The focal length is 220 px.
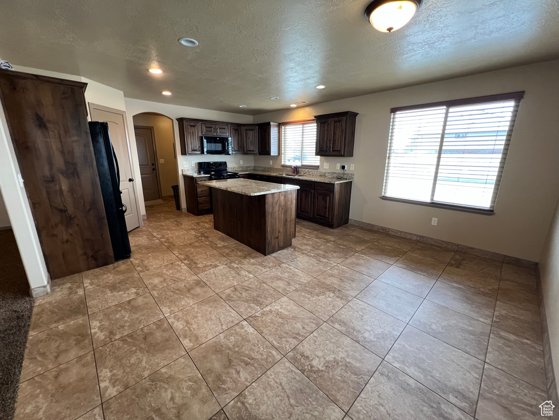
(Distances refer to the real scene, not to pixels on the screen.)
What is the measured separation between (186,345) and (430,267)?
2.97 meters

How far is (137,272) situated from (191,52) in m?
2.61

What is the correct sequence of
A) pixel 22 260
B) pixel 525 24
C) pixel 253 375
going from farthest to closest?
pixel 22 260, pixel 525 24, pixel 253 375

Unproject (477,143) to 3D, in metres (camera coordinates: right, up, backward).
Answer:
(2.75, 0.92, -3.04)

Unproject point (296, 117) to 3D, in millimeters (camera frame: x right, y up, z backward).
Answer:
(414, 2274, -5414)

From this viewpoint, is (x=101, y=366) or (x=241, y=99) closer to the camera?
(x=101, y=366)

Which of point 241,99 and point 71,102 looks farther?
point 241,99

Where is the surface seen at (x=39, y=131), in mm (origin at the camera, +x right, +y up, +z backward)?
(-2459, 800, -2252)

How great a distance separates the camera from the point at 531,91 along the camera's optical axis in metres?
2.62

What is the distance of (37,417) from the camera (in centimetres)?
121

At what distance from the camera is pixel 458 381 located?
1.44 m

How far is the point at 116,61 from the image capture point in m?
2.57

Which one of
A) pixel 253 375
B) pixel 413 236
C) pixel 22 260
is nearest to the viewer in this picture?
pixel 253 375

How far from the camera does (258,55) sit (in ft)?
8.00

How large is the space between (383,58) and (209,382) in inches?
135

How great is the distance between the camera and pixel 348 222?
15.4ft

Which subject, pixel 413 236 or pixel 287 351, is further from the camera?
pixel 413 236

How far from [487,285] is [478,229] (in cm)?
101

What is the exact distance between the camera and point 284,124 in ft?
18.9

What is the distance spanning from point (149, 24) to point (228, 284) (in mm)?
2536

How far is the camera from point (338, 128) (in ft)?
14.1

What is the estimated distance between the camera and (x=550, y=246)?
7.67 feet

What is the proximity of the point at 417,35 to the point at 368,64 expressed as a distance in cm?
70
